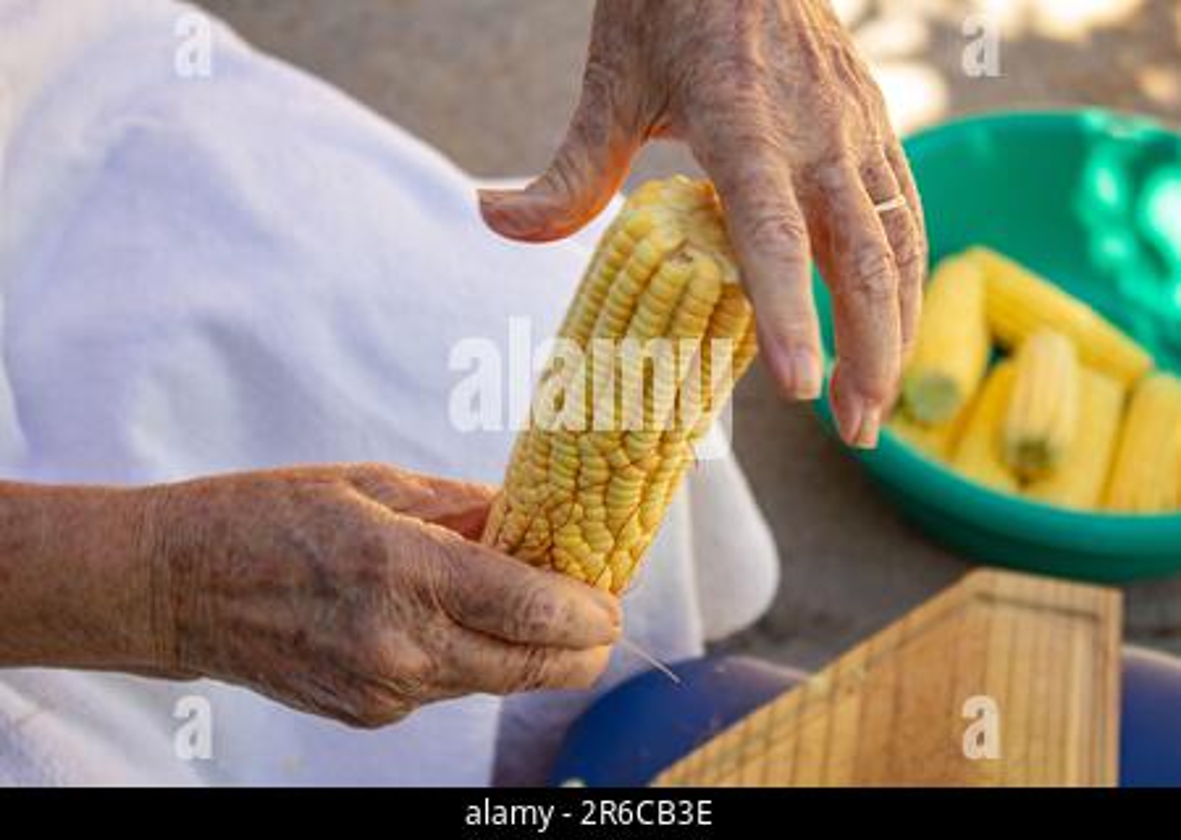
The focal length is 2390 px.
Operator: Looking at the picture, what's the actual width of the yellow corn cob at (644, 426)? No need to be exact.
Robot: 2 in
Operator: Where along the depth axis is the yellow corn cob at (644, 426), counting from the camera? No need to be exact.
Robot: 28 in
